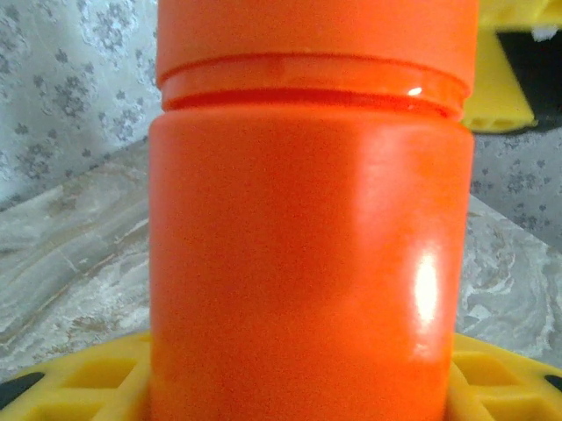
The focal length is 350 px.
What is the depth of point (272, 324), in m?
0.048
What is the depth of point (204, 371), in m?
0.051
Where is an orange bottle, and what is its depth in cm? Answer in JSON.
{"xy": [311, 148], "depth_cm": 4.4}
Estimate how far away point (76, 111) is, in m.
0.392
